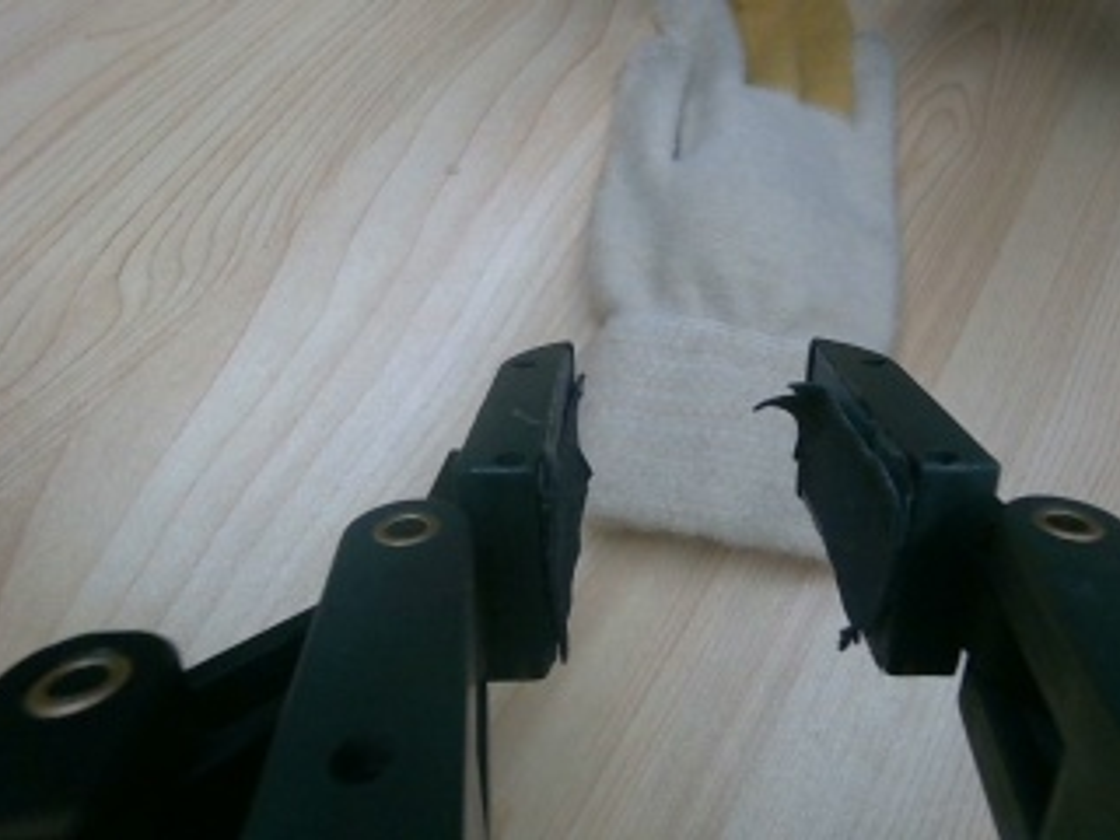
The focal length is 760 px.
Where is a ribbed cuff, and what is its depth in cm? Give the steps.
Location: (687, 453)
Edges: (703, 323), (703, 537)
Apparent size = 537 − 323 = 214 px
Actual size ≈ 5.2 cm
Depth = focal length × actual size / apparent size = 760 × 5.2 / 214 = 18.5 cm
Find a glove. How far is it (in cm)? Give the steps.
Location: (740, 232)
Edges: (594, 249), (894, 302)
Apparent size = √((894 − 594)² + (302 − 249)²) = 305 px
Actual size ≈ 8.2 cm
Depth = focal length × actual size / apparent size = 760 × 8.2 / 305 = 20.4 cm
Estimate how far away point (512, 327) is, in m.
0.203
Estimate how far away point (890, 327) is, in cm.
20.3
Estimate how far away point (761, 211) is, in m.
0.196
